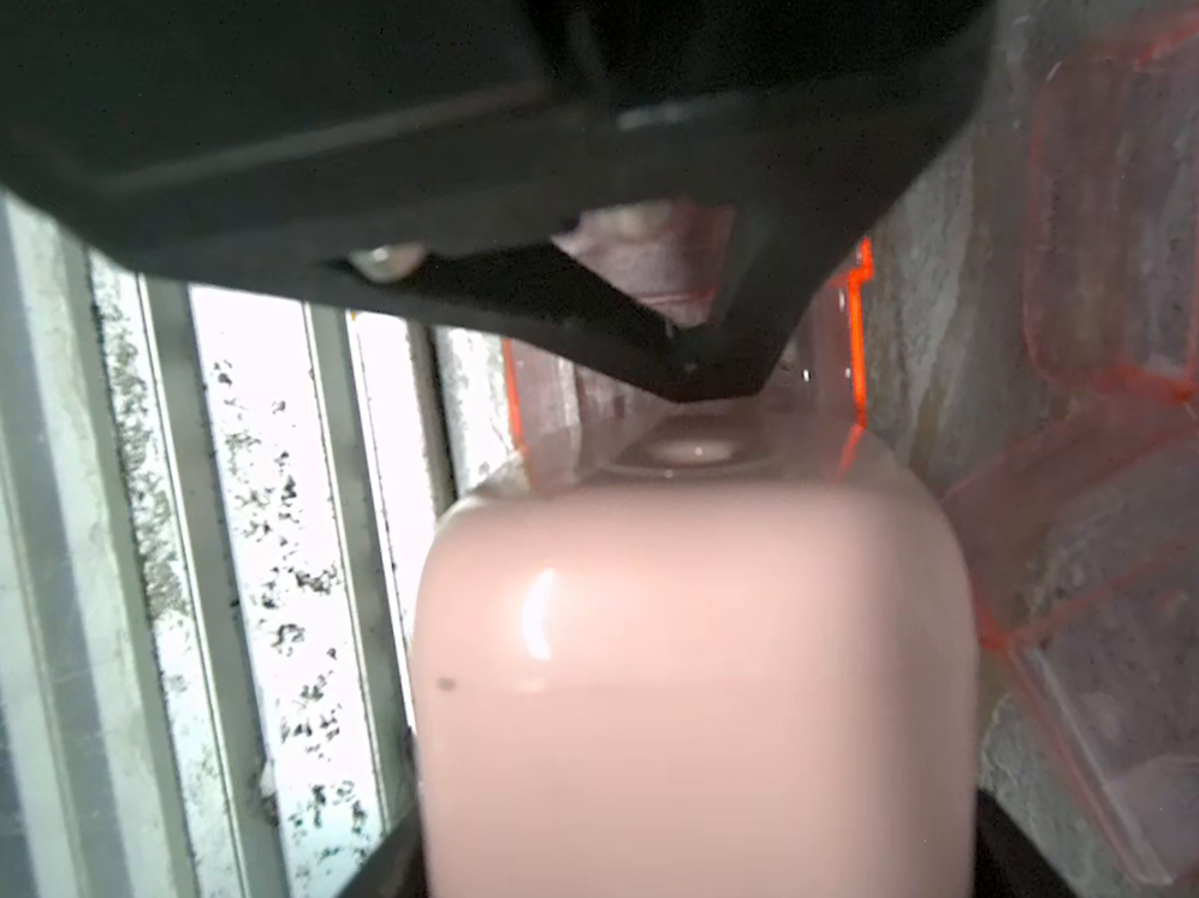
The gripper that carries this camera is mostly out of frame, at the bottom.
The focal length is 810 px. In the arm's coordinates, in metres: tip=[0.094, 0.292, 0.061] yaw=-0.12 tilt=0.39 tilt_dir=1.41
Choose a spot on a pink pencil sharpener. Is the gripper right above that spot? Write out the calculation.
Pink pencil sharpener: pixel (688, 676)
Where the gripper would land: (713, 843)
Error right in the picture ≈ -0.002 m
Error up in the picture ≈ 0.028 m
Picture right, in the arm's axes = (cos(yaw), sin(yaw)) = (cos(-0.12), sin(-0.12)) = (0.993, -0.120)
Picture up, in the arm's axes = (-sin(yaw), cos(yaw)) = (0.120, 0.993)
Move = error right · picture right + error up · picture up = -0.002 · (0.993, -0.120) + 0.028 · (0.120, 0.993) = (0.001, 0.028) m
Target = tip + move = (0.094, 0.292) + (0.001, 0.028) = (0.095, 0.320) m
Length of the move = √(0.001² + 0.028²) = 0.028 m
Lined up (within 0.02 m)? 0.028 ≥ 0.02, so no
